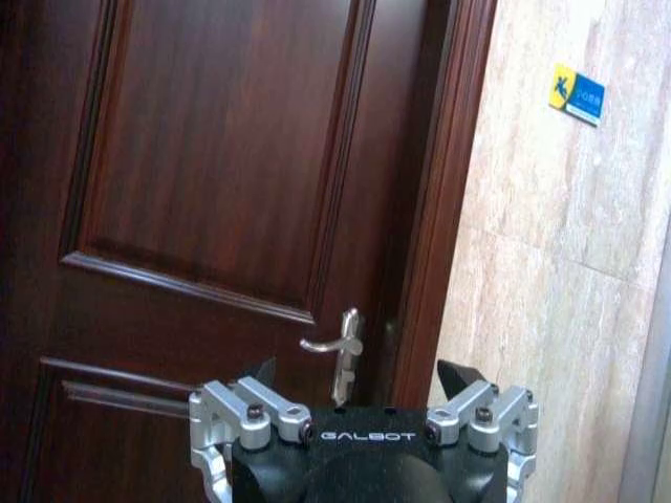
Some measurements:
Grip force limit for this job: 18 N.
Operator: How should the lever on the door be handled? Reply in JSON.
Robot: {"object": "door handle", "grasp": "close the fingers around the lever near its free end", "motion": "turn it down gently, then move the door slowly", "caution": "avoid scraping the door surface"}
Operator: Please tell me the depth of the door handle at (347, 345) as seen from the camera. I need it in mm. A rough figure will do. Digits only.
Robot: 606
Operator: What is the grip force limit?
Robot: The grip force limit is 18 N.
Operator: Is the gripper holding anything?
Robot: No, the gripper is open and isn't holding anything.
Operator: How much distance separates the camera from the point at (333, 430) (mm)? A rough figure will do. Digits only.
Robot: 125
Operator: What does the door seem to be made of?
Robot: Dark reddish-brown wood
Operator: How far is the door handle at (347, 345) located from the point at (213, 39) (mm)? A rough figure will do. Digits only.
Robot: 461
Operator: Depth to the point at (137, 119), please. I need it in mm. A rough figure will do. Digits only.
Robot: 557
